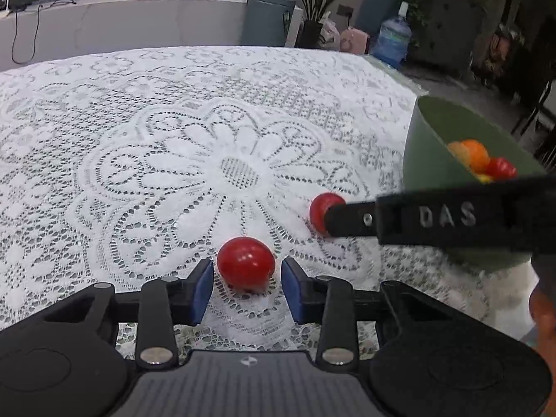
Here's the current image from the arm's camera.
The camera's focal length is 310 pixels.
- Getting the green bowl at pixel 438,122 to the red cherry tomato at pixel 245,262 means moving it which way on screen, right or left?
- Left.
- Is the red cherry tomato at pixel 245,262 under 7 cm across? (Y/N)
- Y.
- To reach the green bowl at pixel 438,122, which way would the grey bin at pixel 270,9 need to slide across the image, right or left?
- Right.
